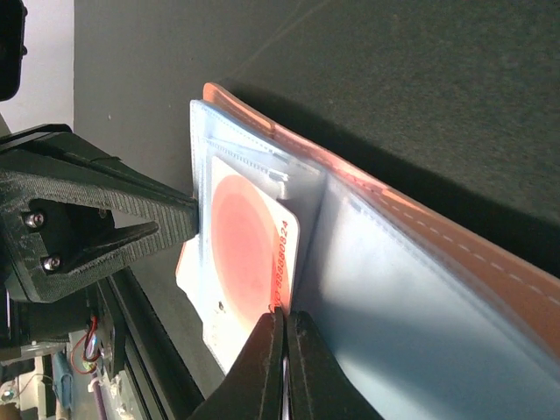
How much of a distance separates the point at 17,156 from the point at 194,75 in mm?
84

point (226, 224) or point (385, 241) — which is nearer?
point (385, 241)

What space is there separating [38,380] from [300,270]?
1.365 metres

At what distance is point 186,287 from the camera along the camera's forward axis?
0.167 metres

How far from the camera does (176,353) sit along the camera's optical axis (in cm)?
21.5

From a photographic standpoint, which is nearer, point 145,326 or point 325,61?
point 325,61

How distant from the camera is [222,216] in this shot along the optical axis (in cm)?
12.3

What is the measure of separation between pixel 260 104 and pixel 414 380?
99 millimetres

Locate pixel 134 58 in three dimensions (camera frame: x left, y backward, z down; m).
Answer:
(0.107, -0.249, -0.112)

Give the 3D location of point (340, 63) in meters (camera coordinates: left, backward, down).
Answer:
(-0.017, -0.095, -0.041)

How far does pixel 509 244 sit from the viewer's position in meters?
0.065

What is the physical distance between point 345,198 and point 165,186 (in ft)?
0.293

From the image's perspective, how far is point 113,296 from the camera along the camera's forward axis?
31.0 cm

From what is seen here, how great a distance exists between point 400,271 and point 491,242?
0.020 meters

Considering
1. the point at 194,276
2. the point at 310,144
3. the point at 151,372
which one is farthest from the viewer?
the point at 151,372

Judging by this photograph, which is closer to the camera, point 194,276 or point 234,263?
point 234,263

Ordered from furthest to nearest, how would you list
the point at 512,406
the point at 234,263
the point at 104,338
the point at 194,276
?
the point at 104,338 → the point at 194,276 → the point at 234,263 → the point at 512,406

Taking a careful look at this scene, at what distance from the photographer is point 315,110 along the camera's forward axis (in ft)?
0.341

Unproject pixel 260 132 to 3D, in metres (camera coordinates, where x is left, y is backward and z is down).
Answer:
(0.006, -0.114, -0.025)

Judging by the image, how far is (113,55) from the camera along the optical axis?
0.301 meters

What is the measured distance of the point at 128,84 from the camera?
0.872 feet

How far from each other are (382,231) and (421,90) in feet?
0.109

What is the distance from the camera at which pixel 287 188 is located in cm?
9.2
